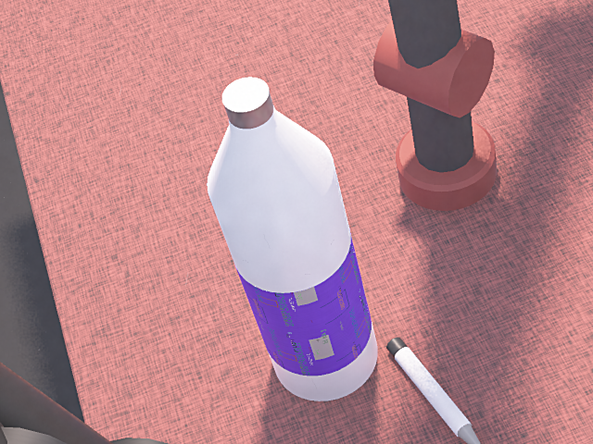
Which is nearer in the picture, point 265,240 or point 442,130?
point 265,240

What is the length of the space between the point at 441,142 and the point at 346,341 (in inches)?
8.18

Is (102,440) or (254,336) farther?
(254,336)

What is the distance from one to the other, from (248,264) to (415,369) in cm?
19.6

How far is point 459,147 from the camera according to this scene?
100.0cm

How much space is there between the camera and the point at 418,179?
3.347 ft

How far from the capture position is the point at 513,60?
44.80 inches

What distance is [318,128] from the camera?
112.9 centimetres

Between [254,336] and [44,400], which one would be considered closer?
[44,400]

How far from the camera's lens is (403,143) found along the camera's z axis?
104.9 centimetres

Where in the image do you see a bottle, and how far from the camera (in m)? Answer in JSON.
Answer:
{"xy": [292, 246], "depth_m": 0.780}

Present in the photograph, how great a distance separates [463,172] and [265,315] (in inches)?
10.13

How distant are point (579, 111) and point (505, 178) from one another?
0.104 meters

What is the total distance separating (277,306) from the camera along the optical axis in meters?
0.837

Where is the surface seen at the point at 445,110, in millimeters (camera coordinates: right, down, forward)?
(120, -90, 933)

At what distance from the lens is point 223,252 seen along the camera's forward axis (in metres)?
1.054

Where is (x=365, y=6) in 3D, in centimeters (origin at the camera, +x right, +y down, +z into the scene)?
(7.3, -22.9, 122.7)

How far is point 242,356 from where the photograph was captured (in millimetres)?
981
